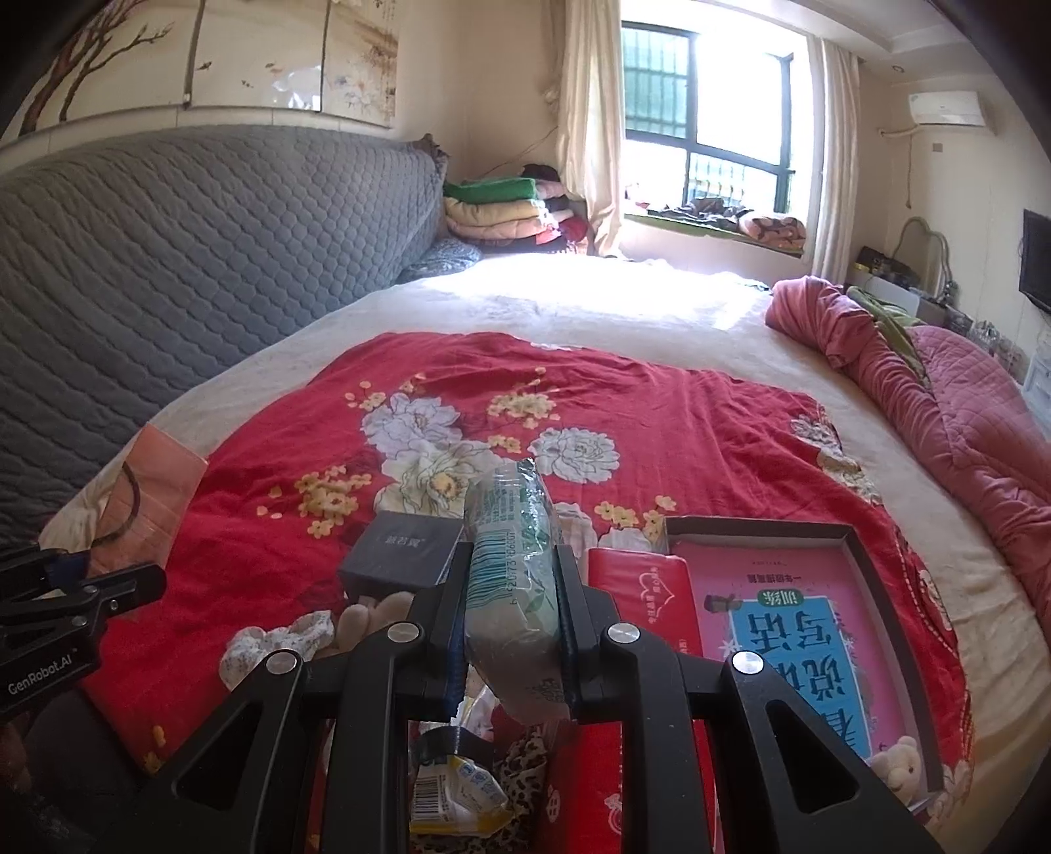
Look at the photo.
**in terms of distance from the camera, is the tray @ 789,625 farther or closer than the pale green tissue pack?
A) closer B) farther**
B

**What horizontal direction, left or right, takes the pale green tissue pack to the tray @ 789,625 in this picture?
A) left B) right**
B

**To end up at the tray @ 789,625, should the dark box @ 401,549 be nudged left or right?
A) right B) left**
A

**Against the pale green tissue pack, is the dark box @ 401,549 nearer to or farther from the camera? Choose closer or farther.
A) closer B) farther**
B

